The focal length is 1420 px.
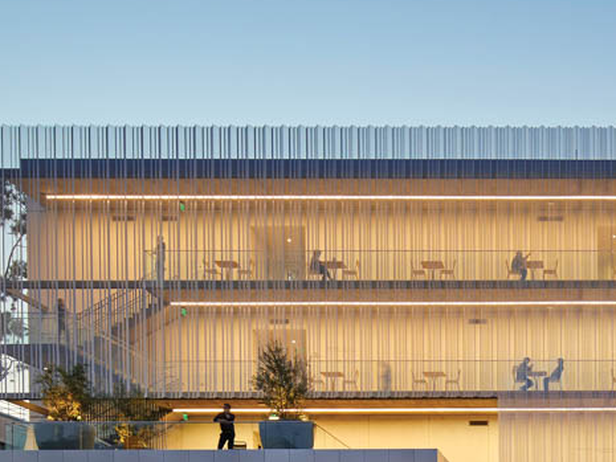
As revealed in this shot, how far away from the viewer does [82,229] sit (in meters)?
49.4

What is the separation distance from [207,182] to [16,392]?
923 cm

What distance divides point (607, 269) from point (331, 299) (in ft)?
30.3

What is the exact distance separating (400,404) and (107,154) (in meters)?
12.8

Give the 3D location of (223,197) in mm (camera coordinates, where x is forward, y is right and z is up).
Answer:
(48375, -2711, 1065)

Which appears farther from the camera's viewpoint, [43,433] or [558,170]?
[558,170]

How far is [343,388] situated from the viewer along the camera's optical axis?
4752 cm

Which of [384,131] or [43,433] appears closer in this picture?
[43,433]

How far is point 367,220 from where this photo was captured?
48125 mm

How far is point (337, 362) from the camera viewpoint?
4768 cm

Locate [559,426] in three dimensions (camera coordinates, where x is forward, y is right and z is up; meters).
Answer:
(46.09, 8.23, -6.45)

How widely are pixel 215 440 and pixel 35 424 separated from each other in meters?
16.0

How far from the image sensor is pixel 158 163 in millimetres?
48862

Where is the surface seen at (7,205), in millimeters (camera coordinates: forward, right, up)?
(48739, -9578, 745)

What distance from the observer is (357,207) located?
4806 centimetres

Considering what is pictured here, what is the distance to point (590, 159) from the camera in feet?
153

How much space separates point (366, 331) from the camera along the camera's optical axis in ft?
157

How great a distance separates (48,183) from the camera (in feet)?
162

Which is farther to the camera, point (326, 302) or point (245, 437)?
point (326, 302)

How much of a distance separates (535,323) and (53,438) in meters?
19.3

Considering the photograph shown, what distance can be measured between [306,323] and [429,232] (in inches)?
202
